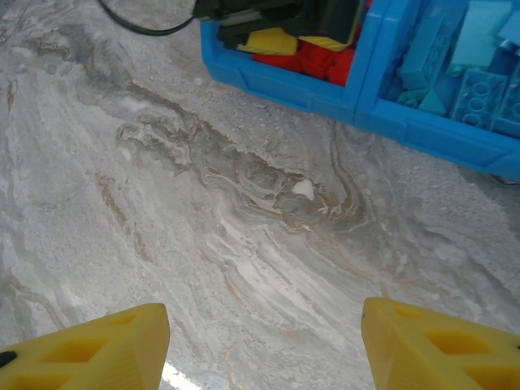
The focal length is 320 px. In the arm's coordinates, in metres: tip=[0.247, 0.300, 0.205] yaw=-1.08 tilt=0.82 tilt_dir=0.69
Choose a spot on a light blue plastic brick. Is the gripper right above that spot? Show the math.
Light blue plastic brick: pixel (486, 16)
Spot straight below the gripper: (310, 314)
Offset right in the image ≈ 0.165 m
Offset up in the image ≈ 0.229 m
Image right, in the arm's axes = (cos(yaw), sin(yaw)) = (cos(-1.08), sin(-1.08)) = (0.471, -0.882)
Image up, in the arm's axes = (-sin(yaw), cos(yaw)) = (0.882, 0.471)
Move = offset right · image right + offset up · image up = 0.165 · (0.471, -0.882) + 0.229 · (0.882, 0.471) = (0.280, -0.038) m
Goal = tip + move = (0.247, 0.300) + (0.280, -0.038) = (0.527, 0.262) m
Distance to move = √(0.280² + (-0.038)²) = 0.283 m
Lined up (within 0.02 m)? 0.283 ≥ 0.02, so no
